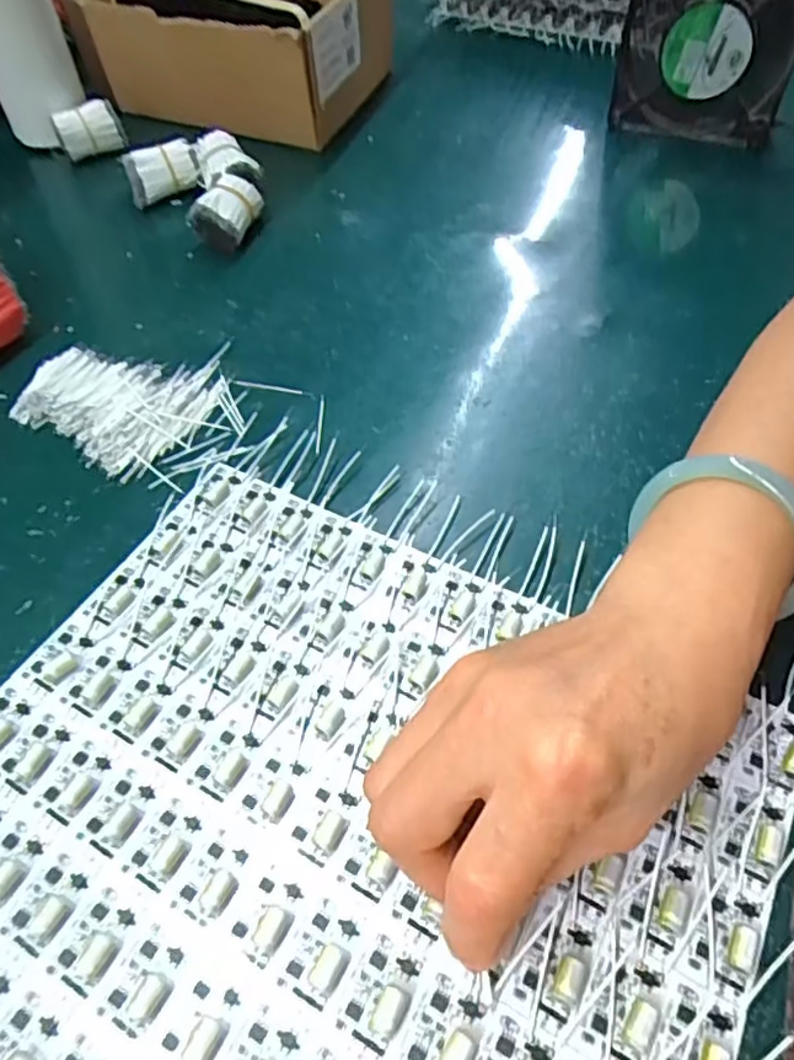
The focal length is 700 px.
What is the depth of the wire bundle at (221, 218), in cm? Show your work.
Edges: (247, 180), (205, 242)
True span ≈ 5.1 cm
Span in the image = sqrt((247 - 205)^2 + (242 - 180)^2) = 75 px
Distance from the camera = focal length * true span / span in the image = 700 * 5.1 / 75 = 47.6 cm
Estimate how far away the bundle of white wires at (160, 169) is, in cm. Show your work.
Edges: (129, 182), (197, 161)
True span ≈ 5.2 cm
Span in the image = sqrt((197 - 129)^2 + (182 - 161)^2) = 71 px
Distance from the camera = focal length * true span / span in the image = 700 * 5.2 / 71 = 51.3 cm
